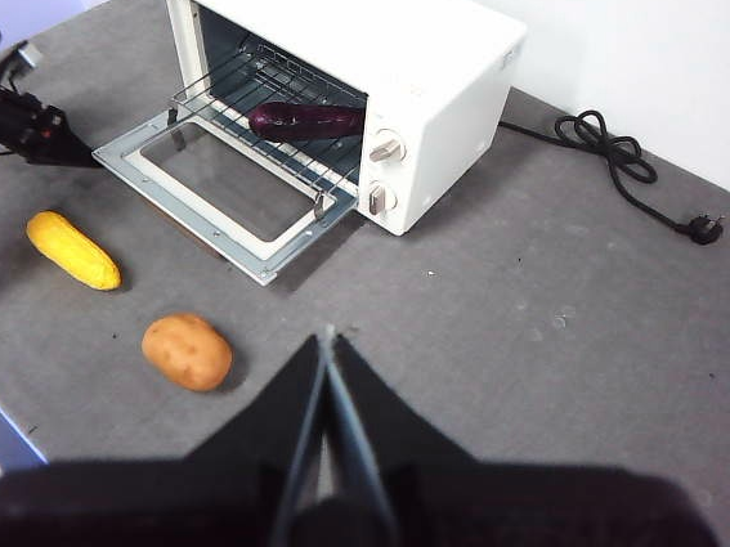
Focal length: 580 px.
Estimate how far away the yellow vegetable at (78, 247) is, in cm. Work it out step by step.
Physical size ≈ 4.1 cm
Edge pixels: (62, 267), (87, 237)
Size in the image = √((87 − 62)² + (267 − 237)²) = 39 px
Distance from the camera = focal length × physical size ÷ size in the image = 580 × 4.1 ÷ 39 = 61.0 cm
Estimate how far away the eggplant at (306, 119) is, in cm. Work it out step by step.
Physical size ≈ 3.9 cm
Edge pixels: (306, 104), (306, 139)
Size in the image = 139 − 104 = 35 px
Distance from the camera = focal length × physical size ÷ size in the image = 580 × 3.9 ÷ 35 = 64.6 cm
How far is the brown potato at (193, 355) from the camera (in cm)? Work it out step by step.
Physical size ≈ 8.8 cm
Edge pixels: (156, 321), (221, 381)
Size in the image = √((221 − 156)² + (381 − 321)²) = 88 px
Distance from the camera = focal length × physical size ÷ size in the image = 580 × 8.8 ÷ 88 = 58.0 cm
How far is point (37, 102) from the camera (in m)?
0.638
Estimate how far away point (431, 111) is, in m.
0.544
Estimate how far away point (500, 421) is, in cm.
56.8
